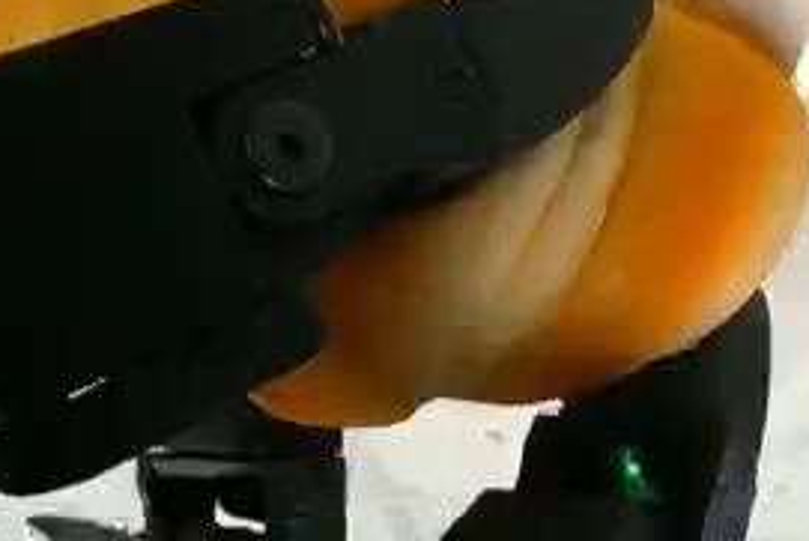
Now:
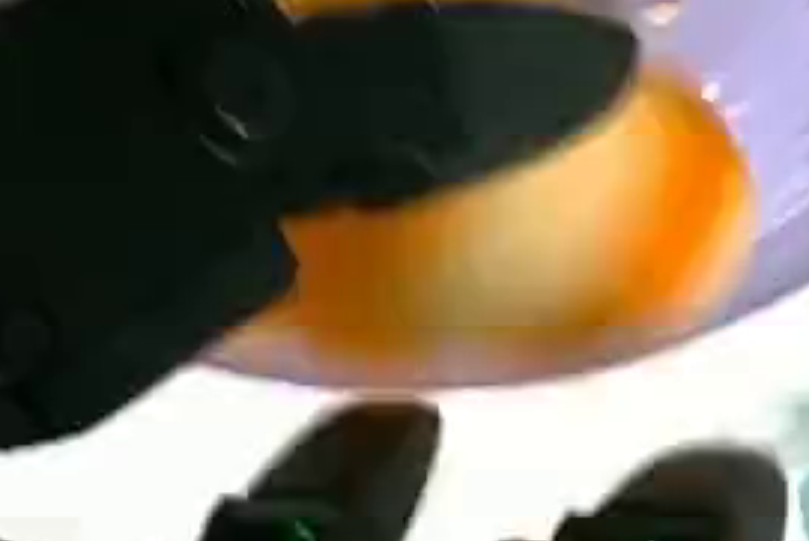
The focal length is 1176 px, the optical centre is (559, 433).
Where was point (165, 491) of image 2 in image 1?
out of view
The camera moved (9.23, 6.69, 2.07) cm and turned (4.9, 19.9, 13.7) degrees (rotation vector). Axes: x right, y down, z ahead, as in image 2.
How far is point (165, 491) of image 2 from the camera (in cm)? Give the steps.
Match in image 1: out of view, so can't triangulate
Depth ≈ 36.5 cm
